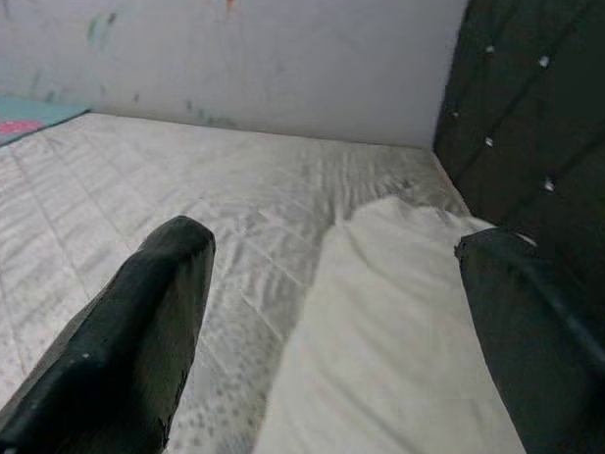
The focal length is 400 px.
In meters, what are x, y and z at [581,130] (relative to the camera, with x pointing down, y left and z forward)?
(-0.137, -0.398, 0.563)

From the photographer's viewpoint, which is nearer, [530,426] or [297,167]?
[530,426]

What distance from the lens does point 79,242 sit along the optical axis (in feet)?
2.332

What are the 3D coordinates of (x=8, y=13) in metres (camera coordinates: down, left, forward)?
(-0.679, 0.934, 1.275)

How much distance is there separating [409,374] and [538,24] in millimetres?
698

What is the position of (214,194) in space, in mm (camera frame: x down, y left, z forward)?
(-73, 201, 913)

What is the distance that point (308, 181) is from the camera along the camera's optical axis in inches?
39.82

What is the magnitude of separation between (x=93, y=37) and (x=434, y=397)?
1445mm

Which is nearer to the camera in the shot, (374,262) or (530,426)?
(530,426)

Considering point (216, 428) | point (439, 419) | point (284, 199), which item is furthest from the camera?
point (284, 199)

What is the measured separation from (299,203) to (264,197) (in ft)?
0.272

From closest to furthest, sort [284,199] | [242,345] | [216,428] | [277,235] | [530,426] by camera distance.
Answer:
1. [530,426]
2. [216,428]
3. [242,345]
4. [277,235]
5. [284,199]

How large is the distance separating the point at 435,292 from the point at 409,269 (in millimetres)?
45

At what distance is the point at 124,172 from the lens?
0.974 m

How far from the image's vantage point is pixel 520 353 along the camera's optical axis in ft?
0.254

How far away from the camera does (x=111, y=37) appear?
1.274 meters

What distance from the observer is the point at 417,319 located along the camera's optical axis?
38.1 centimetres

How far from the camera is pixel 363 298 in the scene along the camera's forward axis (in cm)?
40.2

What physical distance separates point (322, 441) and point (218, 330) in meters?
0.307

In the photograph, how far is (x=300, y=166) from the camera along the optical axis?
1096 millimetres

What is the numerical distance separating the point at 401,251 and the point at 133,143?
92.9 centimetres

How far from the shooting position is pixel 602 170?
1.697ft

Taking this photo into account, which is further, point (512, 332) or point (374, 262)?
point (374, 262)
